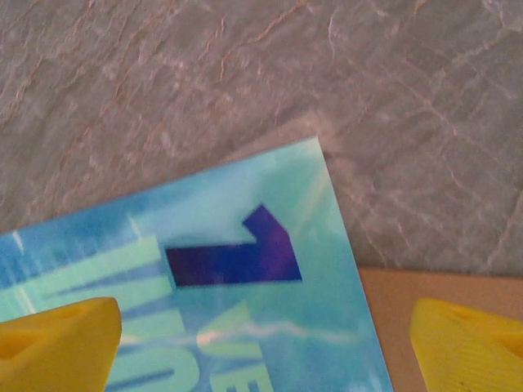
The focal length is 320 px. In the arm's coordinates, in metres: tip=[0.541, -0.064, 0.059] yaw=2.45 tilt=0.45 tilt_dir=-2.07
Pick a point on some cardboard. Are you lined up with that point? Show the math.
Cardboard: at (393, 291)
Going straight down, the gripper lands at: (273, 281)
Offset right in the image ≈ 0.047 m
Offset up in the image ≈ -0.004 m
Image right, in the arm's axes = (cos(yaw), sin(yaw)) = (cos(2.45), sin(2.45)) = (-0.770, 0.638)
Image up, in the arm's axes = (-sin(yaw), cos(yaw)) = (-0.638, -0.770)
Move = offset right × image right + offset up × image up = 0.047 × (-0.770, 0.638) + (-0.004) × (-0.638, -0.770) = (-0.034, 0.033) m
New position = tip + move = (0.541, -0.064) + (-0.034, 0.033) = (0.507, -0.031) m
Distance to move = √((-0.034)² + 0.033²) = 0.047 m
Lined up (within 0.02 m)? 0.047 ≥ 0.02, so no
